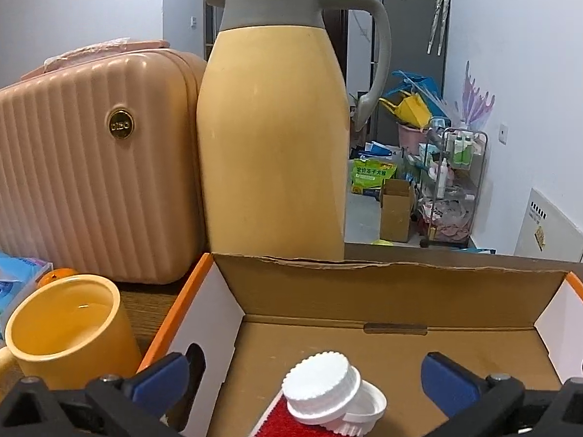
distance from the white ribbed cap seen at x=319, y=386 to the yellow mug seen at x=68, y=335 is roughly 22 cm
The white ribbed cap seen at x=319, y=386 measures 4 cm across.
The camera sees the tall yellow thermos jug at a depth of 26 cm.
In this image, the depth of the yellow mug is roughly 25 cm.
